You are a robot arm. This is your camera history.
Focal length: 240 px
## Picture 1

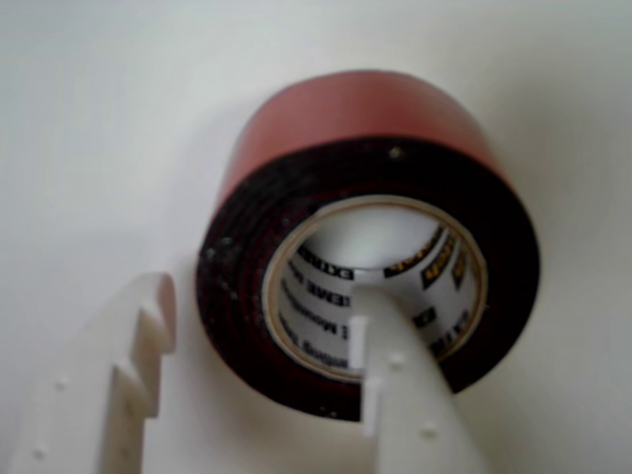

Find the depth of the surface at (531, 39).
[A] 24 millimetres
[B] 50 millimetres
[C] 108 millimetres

C

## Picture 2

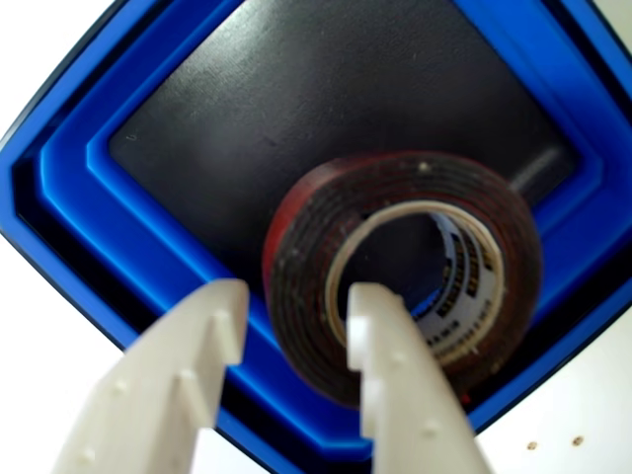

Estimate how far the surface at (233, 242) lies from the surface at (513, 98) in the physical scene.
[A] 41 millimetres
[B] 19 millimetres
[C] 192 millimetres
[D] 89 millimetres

C

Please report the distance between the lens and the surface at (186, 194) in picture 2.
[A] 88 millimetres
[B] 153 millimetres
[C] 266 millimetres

B

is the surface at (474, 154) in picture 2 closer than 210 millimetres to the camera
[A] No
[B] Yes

B

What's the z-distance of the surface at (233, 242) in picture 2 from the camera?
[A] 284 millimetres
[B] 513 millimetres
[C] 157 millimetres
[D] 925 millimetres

C

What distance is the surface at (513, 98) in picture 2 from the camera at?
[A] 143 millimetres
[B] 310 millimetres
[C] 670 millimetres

A

